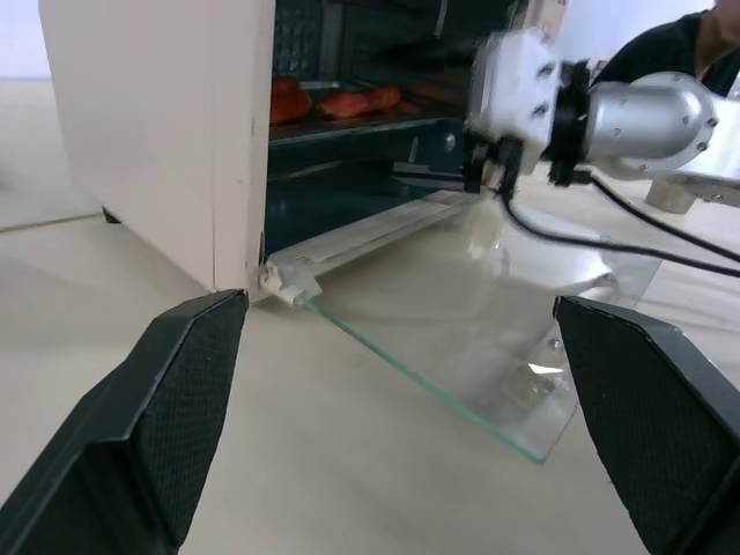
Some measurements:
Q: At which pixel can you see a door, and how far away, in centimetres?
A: [463, 346], 28.1 cm
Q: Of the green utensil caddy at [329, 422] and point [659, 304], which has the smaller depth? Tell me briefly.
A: This image doesn't seem to have a green utensil caddy in it.
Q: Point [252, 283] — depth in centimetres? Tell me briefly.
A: Approximately 23.6 cm.
